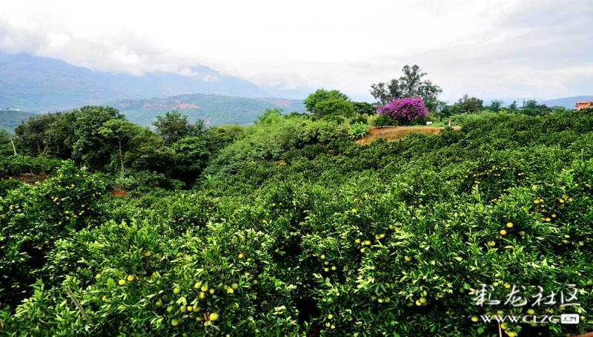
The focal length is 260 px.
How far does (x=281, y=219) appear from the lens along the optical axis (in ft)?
13.4

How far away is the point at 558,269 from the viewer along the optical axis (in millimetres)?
2154

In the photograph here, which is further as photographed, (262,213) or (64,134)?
(64,134)

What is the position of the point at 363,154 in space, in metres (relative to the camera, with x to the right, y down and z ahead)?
(3.50, -0.76, 13.42)

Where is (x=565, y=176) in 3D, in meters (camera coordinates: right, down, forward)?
(3.16, 0.09, 3.02)

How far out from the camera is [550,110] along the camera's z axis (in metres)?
31.8

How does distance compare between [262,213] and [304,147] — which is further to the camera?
[304,147]

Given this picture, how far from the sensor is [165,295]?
2.35 m

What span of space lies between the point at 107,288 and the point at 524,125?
1453cm

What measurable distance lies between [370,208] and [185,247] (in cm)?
233

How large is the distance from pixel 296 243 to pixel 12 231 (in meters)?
4.66

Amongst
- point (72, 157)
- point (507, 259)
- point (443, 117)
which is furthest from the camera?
point (443, 117)

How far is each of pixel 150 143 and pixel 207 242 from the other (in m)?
19.1

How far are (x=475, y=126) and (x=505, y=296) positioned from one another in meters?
13.4

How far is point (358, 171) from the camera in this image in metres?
11.3

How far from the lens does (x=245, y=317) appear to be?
2480mm

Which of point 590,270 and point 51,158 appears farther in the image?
point 51,158

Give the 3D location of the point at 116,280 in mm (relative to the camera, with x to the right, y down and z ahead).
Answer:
(-1828, 1137, 2602)

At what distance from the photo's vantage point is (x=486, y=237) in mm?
2645

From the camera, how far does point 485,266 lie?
2.25 meters

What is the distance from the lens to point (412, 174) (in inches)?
213

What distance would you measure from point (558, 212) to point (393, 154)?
32.0 feet

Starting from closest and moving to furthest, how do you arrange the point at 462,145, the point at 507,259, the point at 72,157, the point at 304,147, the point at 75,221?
the point at 507,259, the point at 75,221, the point at 462,145, the point at 304,147, the point at 72,157
